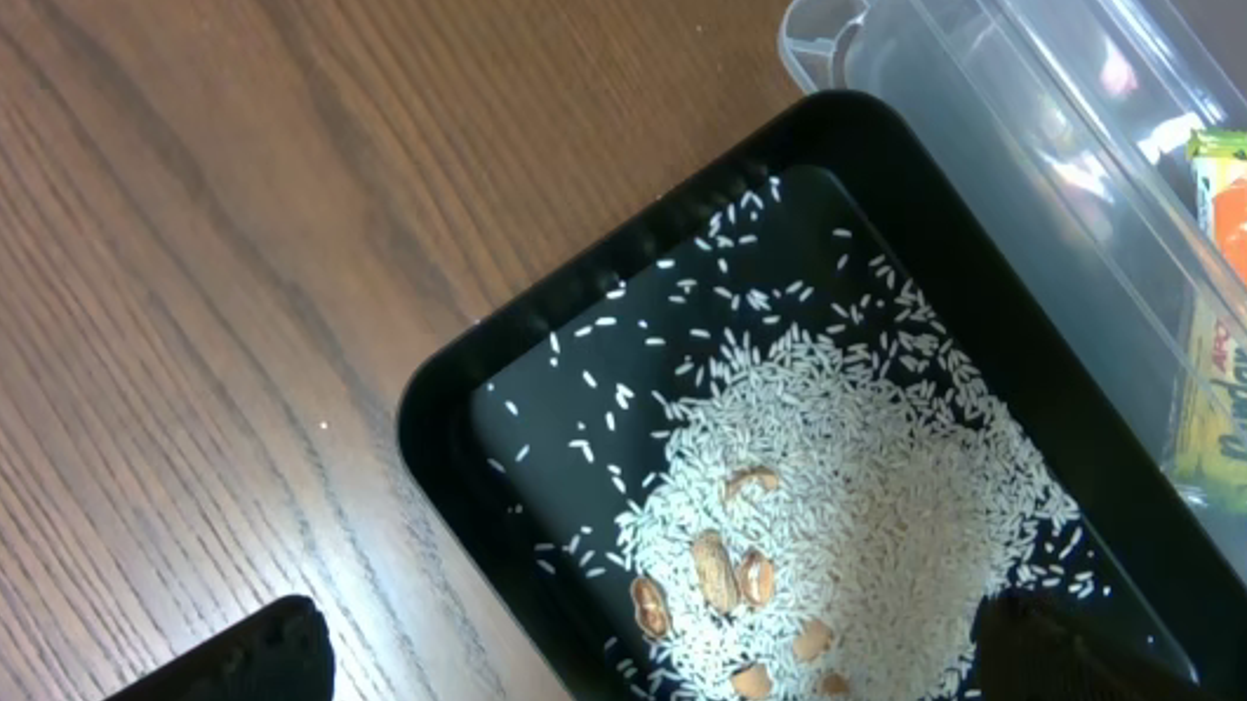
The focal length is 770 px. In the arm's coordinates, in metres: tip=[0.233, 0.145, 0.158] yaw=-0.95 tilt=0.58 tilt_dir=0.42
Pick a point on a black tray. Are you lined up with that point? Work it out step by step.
Black tray: pixel (838, 154)
Where the gripper would land: (581, 517)
Gap right in the picture ≈ 0.087 m
Gap up in the picture ≈ 0.128 m
Picture right, in the arm's axes = (cos(yaw), sin(yaw)) = (cos(-0.95), sin(-0.95)) = (0.582, -0.813)
Picture up, in the arm's axes = (-sin(yaw), cos(yaw)) = (0.813, 0.582)
Move = gap right × picture right + gap up × picture up = 0.087 × (0.582, -0.813) + 0.128 × (0.813, 0.582) = (0.155, 0.004) m
New position = tip + move = (0.233, 0.145) + (0.155, 0.004) = (0.388, 0.149) m
Length of the move = √(0.155² + 0.004²) = 0.155 m
Lined up (within 0.02 m)? 0.155 ≥ 0.02, so no
